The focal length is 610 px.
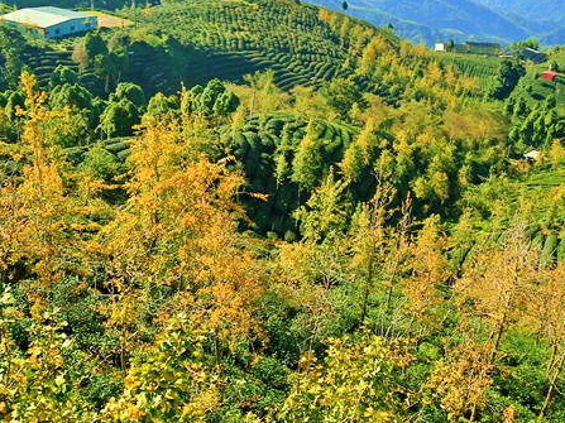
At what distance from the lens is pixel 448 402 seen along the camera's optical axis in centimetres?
1662

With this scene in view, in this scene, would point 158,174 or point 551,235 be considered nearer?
point 158,174

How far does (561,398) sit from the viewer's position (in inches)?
765

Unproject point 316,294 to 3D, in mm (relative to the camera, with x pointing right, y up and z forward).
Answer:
(1139, -2695, 20466)

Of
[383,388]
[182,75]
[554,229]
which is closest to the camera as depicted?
[383,388]

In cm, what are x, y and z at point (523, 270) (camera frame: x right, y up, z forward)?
(696, -167, 1767)

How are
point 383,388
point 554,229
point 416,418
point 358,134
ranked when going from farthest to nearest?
point 358,134
point 554,229
point 416,418
point 383,388

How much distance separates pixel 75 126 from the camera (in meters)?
38.0

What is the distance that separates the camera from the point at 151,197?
60.4 feet

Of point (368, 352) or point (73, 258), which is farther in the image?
point (73, 258)

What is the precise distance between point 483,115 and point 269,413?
62797 millimetres

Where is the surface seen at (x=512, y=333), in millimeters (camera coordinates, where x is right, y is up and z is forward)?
(9370, -4916, 25194)

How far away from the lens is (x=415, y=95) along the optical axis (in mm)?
69297

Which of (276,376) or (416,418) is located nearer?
(416,418)

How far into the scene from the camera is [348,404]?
26.7 ft

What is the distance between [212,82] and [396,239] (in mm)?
36418

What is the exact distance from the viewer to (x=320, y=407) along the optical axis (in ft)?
29.1

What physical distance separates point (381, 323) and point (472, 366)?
371 centimetres

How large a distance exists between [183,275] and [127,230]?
251cm

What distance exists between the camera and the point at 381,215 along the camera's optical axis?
21948mm

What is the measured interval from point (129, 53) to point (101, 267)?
5759cm

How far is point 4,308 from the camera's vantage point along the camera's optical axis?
7.00 m

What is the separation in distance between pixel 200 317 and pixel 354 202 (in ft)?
79.9
